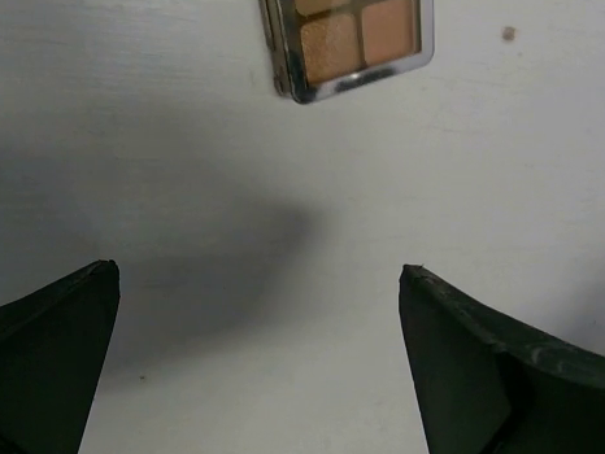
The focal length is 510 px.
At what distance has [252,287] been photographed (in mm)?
192

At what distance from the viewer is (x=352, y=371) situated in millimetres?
241

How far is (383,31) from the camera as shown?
15.9cm

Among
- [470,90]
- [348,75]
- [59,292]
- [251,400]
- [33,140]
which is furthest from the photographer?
[251,400]

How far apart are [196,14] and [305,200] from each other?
0.074m

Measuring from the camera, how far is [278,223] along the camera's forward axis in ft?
0.602

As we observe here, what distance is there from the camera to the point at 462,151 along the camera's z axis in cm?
20.8

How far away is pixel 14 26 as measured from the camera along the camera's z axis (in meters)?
0.120

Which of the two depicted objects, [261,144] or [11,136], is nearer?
[11,136]

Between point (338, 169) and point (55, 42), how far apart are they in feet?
0.327

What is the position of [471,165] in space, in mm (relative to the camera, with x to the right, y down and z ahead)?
(70, -26, 214)

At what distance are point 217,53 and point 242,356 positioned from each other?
0.119 m

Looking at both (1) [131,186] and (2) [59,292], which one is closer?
(2) [59,292]

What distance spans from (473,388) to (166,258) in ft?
0.357

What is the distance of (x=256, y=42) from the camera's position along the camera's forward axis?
0.150m

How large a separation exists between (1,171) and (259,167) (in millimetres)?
77

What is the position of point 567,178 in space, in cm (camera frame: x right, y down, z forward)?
(12.6, -2.3, 24.7)

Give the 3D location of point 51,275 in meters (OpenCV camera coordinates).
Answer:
(-0.078, 0.015, 0.154)

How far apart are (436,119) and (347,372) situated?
0.399 ft

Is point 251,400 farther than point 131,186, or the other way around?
point 251,400

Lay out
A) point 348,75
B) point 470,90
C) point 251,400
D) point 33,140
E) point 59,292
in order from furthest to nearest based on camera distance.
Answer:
1. point 251,400
2. point 470,90
3. point 348,75
4. point 33,140
5. point 59,292

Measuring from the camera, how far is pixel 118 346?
6.99 inches

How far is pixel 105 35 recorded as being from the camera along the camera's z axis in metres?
0.130
